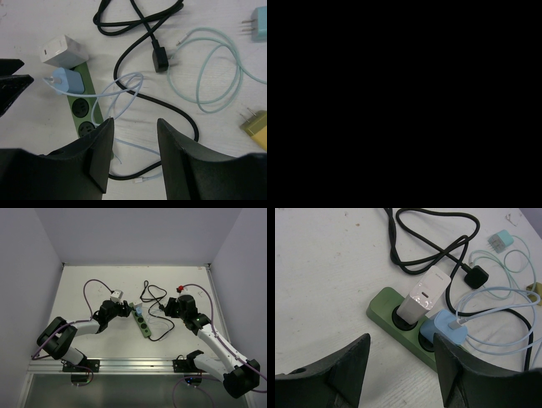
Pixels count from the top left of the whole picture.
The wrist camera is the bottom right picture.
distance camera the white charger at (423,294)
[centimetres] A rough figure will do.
17 cm
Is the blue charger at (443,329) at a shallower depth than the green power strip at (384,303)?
yep
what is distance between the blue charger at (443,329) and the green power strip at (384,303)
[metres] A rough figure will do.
0.08 m
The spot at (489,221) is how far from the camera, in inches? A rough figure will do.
17 in
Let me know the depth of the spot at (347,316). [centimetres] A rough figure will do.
22 cm
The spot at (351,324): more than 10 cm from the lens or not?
yep
